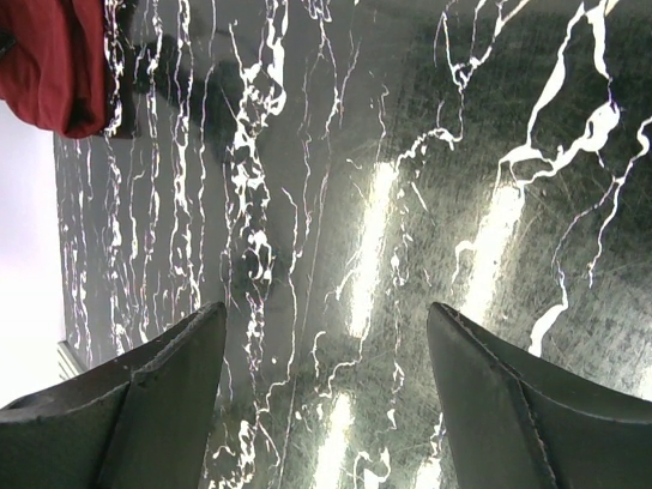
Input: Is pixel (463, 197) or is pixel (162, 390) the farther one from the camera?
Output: Pixel (463, 197).
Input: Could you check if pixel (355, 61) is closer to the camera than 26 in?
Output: yep
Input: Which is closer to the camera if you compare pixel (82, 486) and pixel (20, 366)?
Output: Pixel (82, 486).
